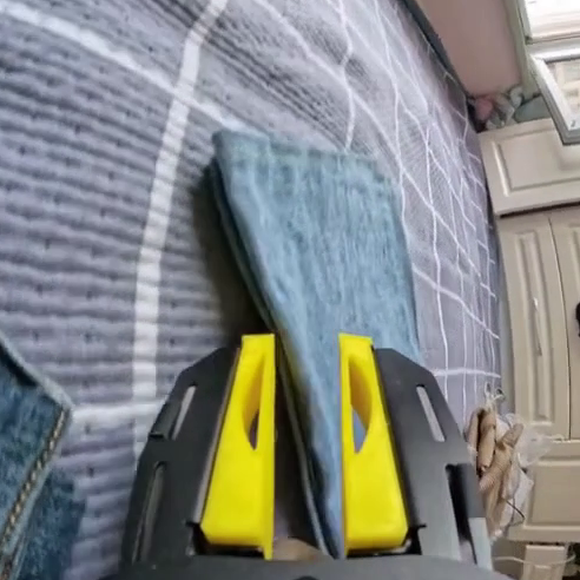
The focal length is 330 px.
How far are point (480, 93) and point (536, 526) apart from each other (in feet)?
14.758

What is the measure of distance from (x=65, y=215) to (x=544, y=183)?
3649mm

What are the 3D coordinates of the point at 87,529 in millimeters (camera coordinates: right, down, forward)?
(-172, 188, 196)

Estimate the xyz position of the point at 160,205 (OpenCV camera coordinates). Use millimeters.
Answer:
(-130, -88, 322)

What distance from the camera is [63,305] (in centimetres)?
23.4

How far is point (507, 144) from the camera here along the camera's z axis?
287.4 centimetres

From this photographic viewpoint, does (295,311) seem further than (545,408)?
No

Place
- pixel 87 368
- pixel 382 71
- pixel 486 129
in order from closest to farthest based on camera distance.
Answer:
pixel 87 368, pixel 382 71, pixel 486 129

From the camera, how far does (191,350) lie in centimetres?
32.6

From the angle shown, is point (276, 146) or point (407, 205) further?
point (407, 205)

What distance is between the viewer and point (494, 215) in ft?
9.604

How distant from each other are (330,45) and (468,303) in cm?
154.6

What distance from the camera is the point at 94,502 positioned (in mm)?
211

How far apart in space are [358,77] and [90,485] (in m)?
1.035

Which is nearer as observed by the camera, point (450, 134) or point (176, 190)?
point (176, 190)

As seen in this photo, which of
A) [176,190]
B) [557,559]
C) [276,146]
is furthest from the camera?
[557,559]

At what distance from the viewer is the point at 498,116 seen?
2958 millimetres

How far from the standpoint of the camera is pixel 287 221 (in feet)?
1.416

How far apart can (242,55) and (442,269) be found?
116.7 cm

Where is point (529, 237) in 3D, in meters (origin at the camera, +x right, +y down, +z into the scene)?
(2.292, -0.584, 2.695)

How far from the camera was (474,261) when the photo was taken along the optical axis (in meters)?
2.090

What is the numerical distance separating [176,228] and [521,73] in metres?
3.980

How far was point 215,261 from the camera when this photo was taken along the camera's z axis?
368 millimetres
